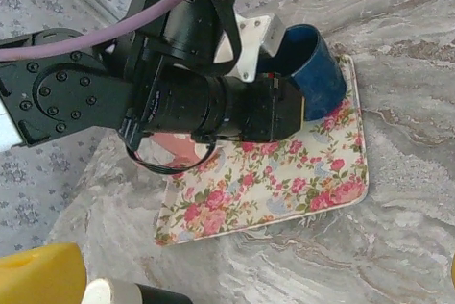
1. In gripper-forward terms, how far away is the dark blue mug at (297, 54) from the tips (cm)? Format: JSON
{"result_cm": 38.8}
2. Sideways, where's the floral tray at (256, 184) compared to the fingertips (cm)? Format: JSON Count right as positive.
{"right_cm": -1.0}
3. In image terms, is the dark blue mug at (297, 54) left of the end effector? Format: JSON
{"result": false}
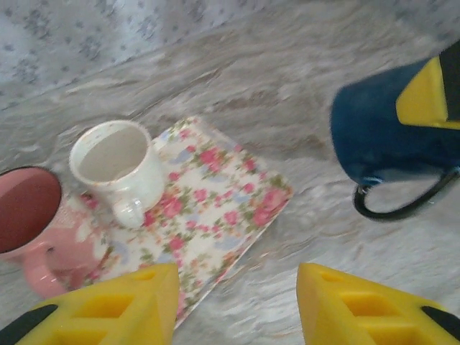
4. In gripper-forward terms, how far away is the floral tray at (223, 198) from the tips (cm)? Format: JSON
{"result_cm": 26.0}
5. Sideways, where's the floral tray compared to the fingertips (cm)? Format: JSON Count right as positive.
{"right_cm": -1.8}
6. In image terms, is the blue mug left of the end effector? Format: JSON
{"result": false}
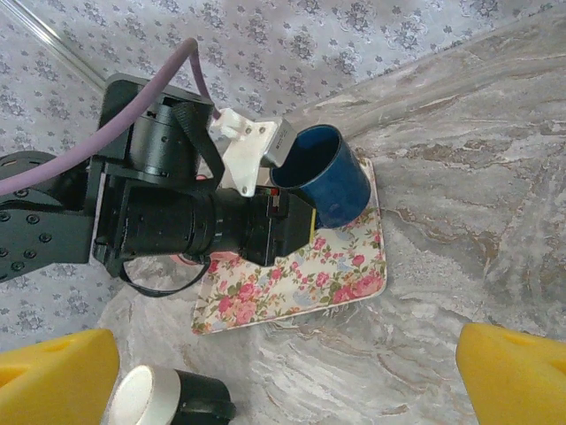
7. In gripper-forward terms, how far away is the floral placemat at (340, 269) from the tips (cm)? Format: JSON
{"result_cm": 27.1}
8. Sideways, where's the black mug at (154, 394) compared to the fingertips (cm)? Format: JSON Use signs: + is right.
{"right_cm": -12.8}
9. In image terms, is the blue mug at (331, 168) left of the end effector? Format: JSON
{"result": false}
